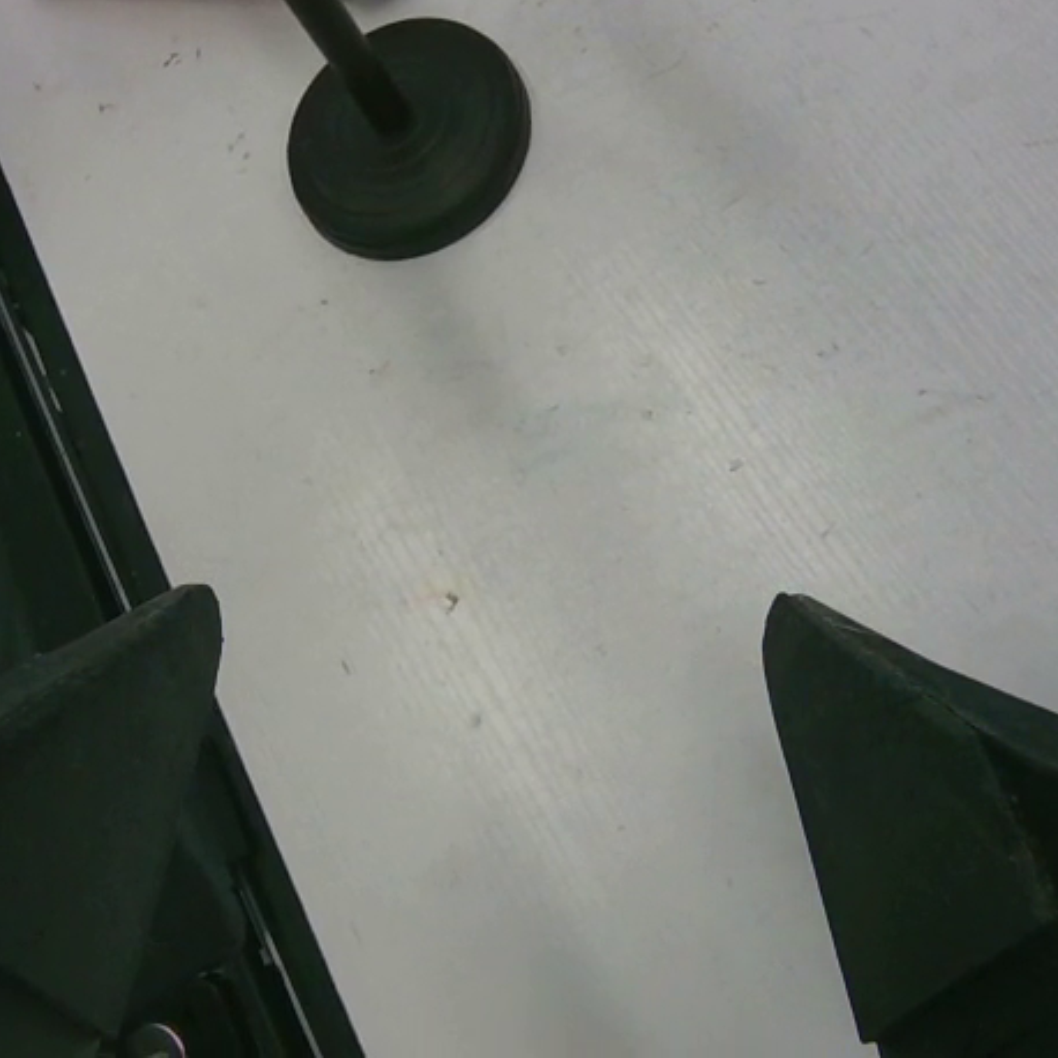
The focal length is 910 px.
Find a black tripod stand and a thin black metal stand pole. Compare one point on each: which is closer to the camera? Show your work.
Black tripod stand: pixel (407, 146), depth ≈ 37.8 cm
Thin black metal stand pole: pixel (331, 8), depth ≈ 31.6 cm
Compare the depths: 31.6 < 37.8
Closer to the camera: thin black metal stand pole
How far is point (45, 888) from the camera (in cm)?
9.3
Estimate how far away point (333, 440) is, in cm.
37.8
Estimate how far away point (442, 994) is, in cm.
31.7
